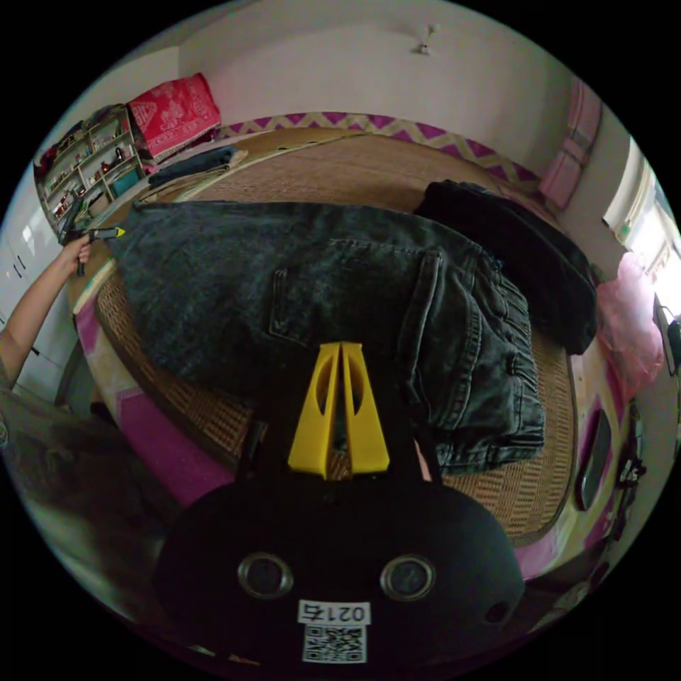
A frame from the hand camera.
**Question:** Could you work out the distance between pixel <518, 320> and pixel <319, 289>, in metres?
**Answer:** Approximately 0.236 metres.

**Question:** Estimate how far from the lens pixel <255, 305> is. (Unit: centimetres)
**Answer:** 20.4 centimetres, roughly.

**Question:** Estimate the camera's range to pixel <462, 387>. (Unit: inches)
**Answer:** I'd estimate 5.8 inches.

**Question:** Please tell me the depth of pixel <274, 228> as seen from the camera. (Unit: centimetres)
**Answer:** Its depth is about 28.0 centimetres.

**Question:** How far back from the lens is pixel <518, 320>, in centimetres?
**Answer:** Estimated at 18.5 centimetres.

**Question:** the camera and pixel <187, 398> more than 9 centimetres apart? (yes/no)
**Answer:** yes

